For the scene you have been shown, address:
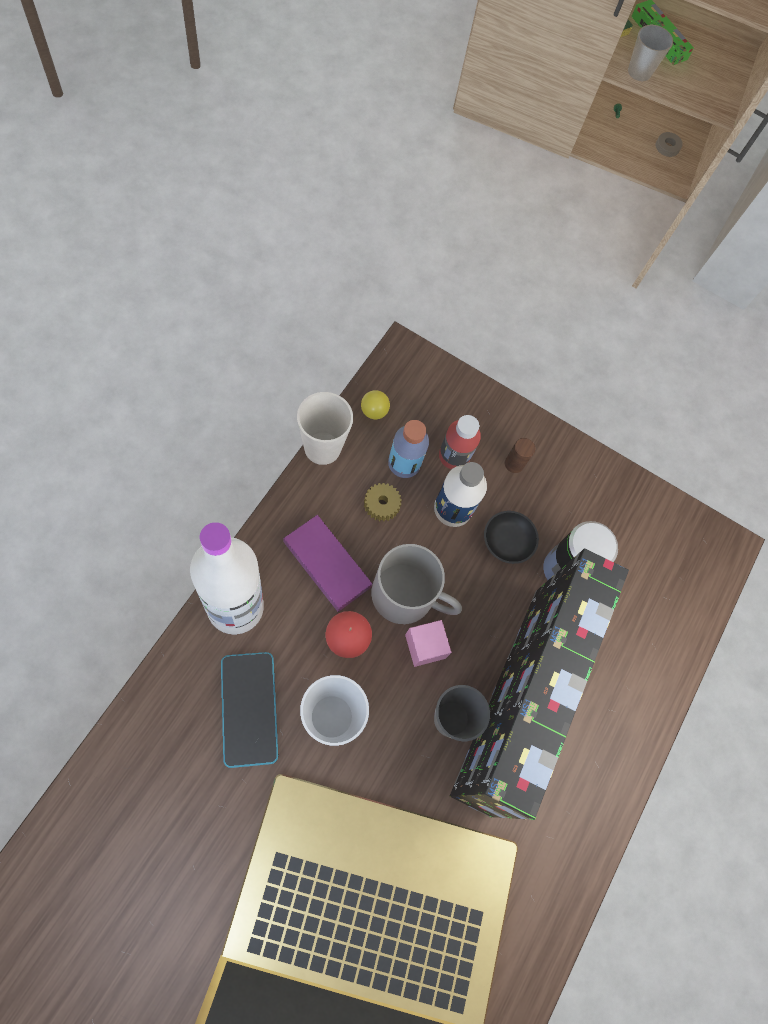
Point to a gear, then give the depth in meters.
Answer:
(387, 497), 1.134 meters

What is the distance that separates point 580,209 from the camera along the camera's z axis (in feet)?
7.166

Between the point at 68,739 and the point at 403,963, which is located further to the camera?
the point at 68,739

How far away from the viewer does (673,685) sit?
110.3cm

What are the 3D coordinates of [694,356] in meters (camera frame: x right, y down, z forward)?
(0.803, -0.402, 2.056)

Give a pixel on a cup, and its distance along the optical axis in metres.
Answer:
[324,425], 1.158 metres

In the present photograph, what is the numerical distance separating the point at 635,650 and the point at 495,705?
0.241 meters

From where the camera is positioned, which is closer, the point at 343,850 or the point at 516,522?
the point at 343,850

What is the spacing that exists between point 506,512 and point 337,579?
0.264 metres

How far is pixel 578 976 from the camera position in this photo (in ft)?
5.017

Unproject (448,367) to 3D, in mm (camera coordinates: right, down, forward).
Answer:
(101, -226, 1241)

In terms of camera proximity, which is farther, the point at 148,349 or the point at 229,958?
the point at 148,349

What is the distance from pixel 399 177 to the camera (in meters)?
2.156

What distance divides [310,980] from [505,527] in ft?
2.059

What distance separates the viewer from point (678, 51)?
2.009m

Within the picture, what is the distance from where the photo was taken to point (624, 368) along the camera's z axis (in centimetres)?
202.0

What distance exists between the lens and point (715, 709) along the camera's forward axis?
68.48 inches

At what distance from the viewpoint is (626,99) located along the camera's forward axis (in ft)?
7.648

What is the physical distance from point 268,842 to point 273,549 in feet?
1.240
